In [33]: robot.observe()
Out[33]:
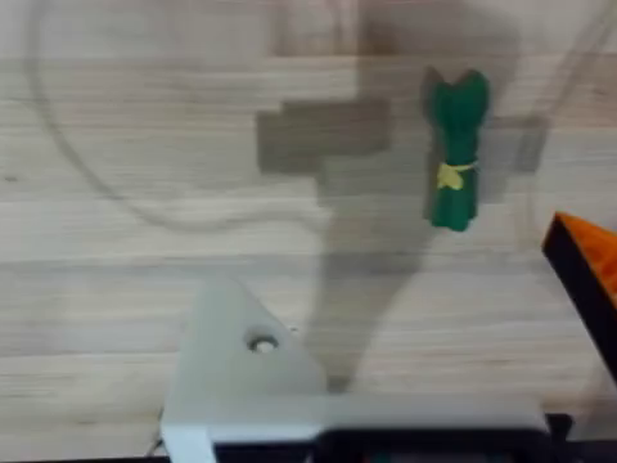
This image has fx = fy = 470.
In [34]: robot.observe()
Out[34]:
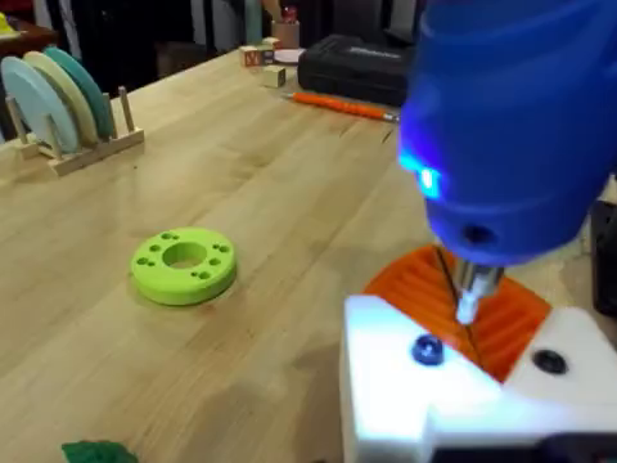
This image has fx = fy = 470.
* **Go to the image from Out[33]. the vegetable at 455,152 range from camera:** 28.2 cm
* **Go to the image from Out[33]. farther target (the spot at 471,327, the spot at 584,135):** the spot at 471,327
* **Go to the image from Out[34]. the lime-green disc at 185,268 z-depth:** 42.4 cm
